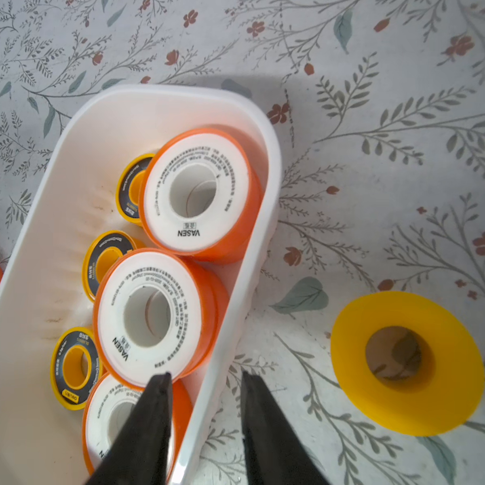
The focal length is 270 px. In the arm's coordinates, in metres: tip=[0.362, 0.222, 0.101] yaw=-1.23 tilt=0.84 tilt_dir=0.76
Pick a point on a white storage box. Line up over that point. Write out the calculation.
White storage box: at (20, 433)
Spot straight below the gripper: (262, 361)
Gap right in the picture ≈ -0.161 m
Gap up in the picture ≈ -0.049 m
Picture right, in the arm's axes = (cos(yaw), sin(yaw)) = (cos(-1.23), sin(-1.23)) = (0.334, -0.942)
Picture up, in the arm's axes = (-sin(yaw), cos(yaw)) = (0.942, 0.334)
Move = gap right * picture right + gap up * picture up = -0.161 * (0.334, -0.942) + (-0.049) * (0.942, 0.334) = (-0.100, 0.135) m
Target = tip + move = (0.362, 0.222) + (-0.100, 0.135) = (0.262, 0.357) m
Length of the move = sqrt((-0.100)^2 + 0.135^2) = 0.168 m
Lined up before the move (within 0.02 m)? 0.168 >= 0.02, so no
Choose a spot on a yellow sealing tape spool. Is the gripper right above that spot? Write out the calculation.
Yellow sealing tape spool: at (422, 405)
Spot straight below the gripper: (262, 361)
Gap right in the picture ≈ 0.076 m
Gap up in the picture ≈ -0.010 m
Picture right, in the arm's axes = (cos(yaw), sin(yaw)) = (cos(-1.23), sin(-1.23)) = (0.334, -0.942)
Picture up, in the arm's axes = (-sin(yaw), cos(yaw)) = (0.942, 0.334)
Move = gap right * picture right + gap up * picture up = 0.076 * (0.334, -0.942) + (-0.010) * (0.942, 0.334) = (0.016, -0.075) m
Target = tip + move = (0.362, 0.222) + (0.016, -0.075) = (0.378, 0.147) m
Length of the move = sqrt(0.016^2 + (-0.075)^2) = 0.077 m
Lined up (within 0.02 m)? 0.077 >= 0.02, so no
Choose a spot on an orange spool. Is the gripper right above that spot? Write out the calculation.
Orange spool: at (201, 174)
Spot straight below the gripper: (262, 361)
Gap right in the picture ≈ -0.020 m
Gap up in the picture ≈ 0.102 m
Picture right, in the arm's axes = (cos(yaw), sin(yaw)) = (cos(-1.23), sin(-1.23)) = (0.334, -0.942)
Picture up, in the arm's axes = (-sin(yaw), cos(yaw)) = (0.942, 0.334)
Move = gap right * picture right + gap up * picture up = -0.020 * (0.334, -0.942) + 0.102 * (0.942, 0.334) = (0.089, 0.053) m
Target = tip + move = (0.362, 0.222) + (0.089, 0.053) = (0.451, 0.275) m
Length of the move = sqrt(0.089^2 + 0.053^2) = 0.104 m
Lined up (within 0.02 m)? 0.104 >= 0.02, so no
